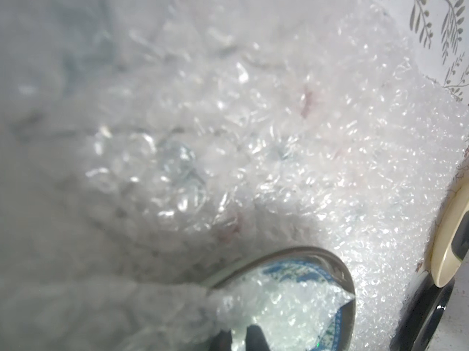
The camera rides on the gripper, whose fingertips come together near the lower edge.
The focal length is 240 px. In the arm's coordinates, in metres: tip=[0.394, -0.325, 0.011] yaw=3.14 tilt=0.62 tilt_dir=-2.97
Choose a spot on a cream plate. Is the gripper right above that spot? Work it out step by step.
Cream plate: pixel (457, 226)
Going straight down, the gripper lands at: (248, 337)
Offset right in the picture ≈ 0.290 m
Offset up in the picture ≈ -0.045 m, after correcting for the viewing angle (in raw pixels, the point is above the landing spot)
Picture right, in the arm's axes = (cos(yaw), sin(yaw)) = (cos(3.14), sin(3.14)) = (-1.000, 0.002)
Picture up, in the arm's axes = (-sin(yaw), cos(yaw)) = (-0.002, -1.000)
Move = offset right × picture right + offset up × picture up = 0.290 × (-1.000, 0.002) + (-0.045) × (-0.002, -1.000) = (-0.290, 0.046) m
Goal = tip + move = (0.394, -0.325) + (-0.290, 0.046) = (0.104, -0.279) m
Distance to move = √((-0.290)² + 0.046²) = 0.294 m
Lined up (within 0.02 m)? 0.294 ≥ 0.02, so no
